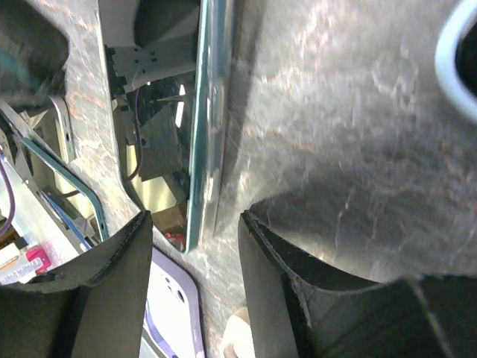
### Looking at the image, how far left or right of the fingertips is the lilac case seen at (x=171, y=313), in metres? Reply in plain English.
The left/right gap between the gripper fingers and the lilac case seen at (x=171, y=313) measures 0.02 metres left.

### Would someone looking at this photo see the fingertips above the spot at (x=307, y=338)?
Yes.

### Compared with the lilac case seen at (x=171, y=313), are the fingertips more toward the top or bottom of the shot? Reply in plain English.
The fingertips are nearer the top of the shot than the lilac case seen at (x=171, y=313).

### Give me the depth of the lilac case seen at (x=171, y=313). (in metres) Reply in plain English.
From the lens, the lilac case seen at (x=171, y=313) is about 0.28 metres away.

